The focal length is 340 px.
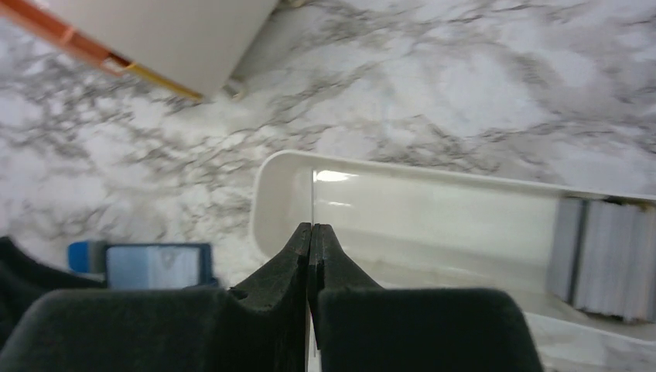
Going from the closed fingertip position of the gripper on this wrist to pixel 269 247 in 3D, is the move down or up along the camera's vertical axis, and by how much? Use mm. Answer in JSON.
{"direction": "down", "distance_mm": 42}

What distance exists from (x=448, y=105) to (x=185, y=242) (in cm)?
34.5

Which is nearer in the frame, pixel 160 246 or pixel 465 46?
pixel 465 46

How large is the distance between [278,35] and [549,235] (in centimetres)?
35.4

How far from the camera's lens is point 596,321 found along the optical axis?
0.853ft

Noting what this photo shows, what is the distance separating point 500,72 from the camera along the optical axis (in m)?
0.325

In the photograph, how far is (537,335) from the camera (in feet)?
1.038

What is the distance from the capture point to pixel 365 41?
0.359 metres

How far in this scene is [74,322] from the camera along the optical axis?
32mm

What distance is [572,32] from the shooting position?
1.013ft

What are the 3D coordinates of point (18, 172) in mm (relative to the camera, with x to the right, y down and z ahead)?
(-462, -24, 491)

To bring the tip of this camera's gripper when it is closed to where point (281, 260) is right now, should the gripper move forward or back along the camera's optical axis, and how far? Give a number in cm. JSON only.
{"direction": "back", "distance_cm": 5.1}

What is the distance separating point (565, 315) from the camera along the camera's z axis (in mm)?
275

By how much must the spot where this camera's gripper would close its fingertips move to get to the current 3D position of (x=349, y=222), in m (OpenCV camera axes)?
(0.027, 0.018, 0.214)

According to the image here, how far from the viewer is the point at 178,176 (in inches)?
16.51

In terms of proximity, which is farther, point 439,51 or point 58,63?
point 58,63

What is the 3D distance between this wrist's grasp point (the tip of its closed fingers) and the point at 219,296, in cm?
11.6

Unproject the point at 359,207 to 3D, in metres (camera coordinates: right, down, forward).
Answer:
(0.031, 0.020, 0.360)

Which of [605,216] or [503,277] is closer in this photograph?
[605,216]

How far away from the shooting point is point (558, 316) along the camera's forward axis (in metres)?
0.276

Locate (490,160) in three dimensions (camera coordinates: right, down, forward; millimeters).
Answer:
(156, -28, 327)

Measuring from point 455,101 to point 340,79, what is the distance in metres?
0.122

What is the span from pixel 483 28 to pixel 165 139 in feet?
1.269

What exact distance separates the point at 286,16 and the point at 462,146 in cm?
24.4

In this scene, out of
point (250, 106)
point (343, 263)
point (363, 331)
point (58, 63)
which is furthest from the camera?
point (58, 63)

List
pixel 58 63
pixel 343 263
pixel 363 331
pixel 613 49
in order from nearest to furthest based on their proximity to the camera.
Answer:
pixel 363 331, pixel 343 263, pixel 613 49, pixel 58 63

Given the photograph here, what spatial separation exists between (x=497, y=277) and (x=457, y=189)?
0.093 meters
